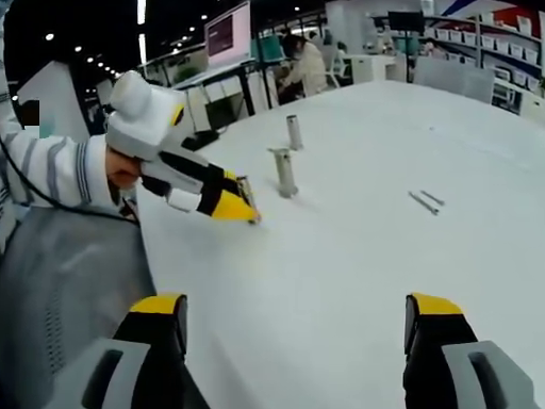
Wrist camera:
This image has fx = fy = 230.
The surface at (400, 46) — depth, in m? Around 2.659 m.
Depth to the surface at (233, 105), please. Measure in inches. Around 87.7 in.
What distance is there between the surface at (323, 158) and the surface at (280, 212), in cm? Around 14.9 cm.
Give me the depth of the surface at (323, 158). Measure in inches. Around 14.8 in.
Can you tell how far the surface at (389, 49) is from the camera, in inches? Around 131.0 in.
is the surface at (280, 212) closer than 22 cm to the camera No.
